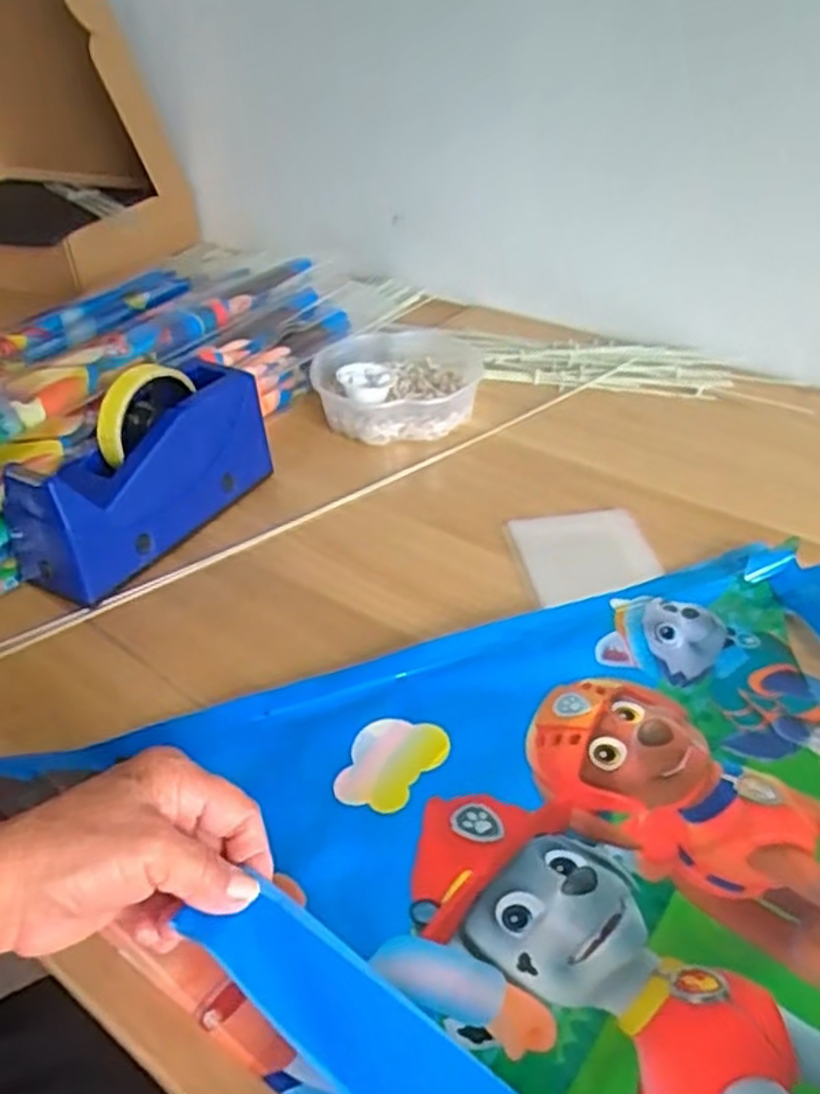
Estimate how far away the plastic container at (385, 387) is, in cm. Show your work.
Endpoints: (311, 386), (483, 370)
Physical size ≈ 16.6 cm
Size in pixels = sqrt((483 - 311)^2 + (386 - 370)^2) = 173 px
Focal length ≈ 830 px
Distance = focal length * physical size / size in pixels = 830 * 16.6 / 173 = 79.6 cm
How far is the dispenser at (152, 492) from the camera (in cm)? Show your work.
Endpoints: (15, 559), (262, 414)
Physical size ≈ 21.3 cm
Size in pixels = sqrt((262 - 15)^2 + (559 - 414)^2) = 286 px
Distance = focal length * physical size / size in pixels = 830 * 21.3 / 286 = 61.8 cm
